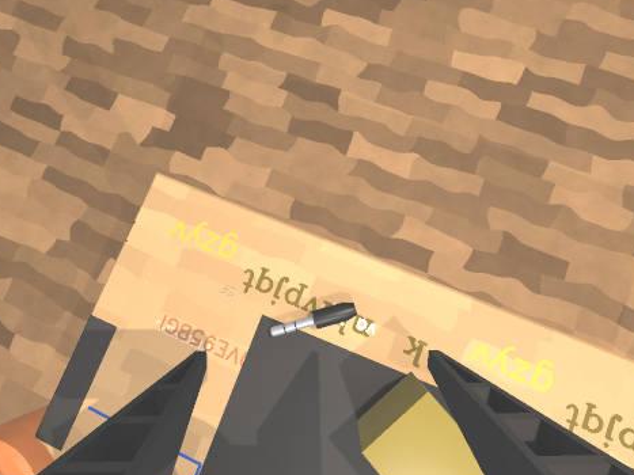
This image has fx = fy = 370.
How far from the plug seen at (319, 319) is the cube seen at (417, 441), in centimetres? About 8.5 cm
Depth estimate for the cube seen at (417, 441), please. [centimetres] About 19.6 cm
Give me the range from the camera to the plug seen at (319, 319). [centimetres] About 24.0 cm
how far between the spot at pixel (589, 379) and the spot at pixel (14, 432)
[centimetres] About 37.7 cm
Estimate the distance from the camera to the spot at pixel (428, 53). [centimetres] About 102.8 cm
I need to know which of the spot at pixel (486, 213) and the spot at pixel (14, 432) is farther from the camera. The spot at pixel (486, 213)
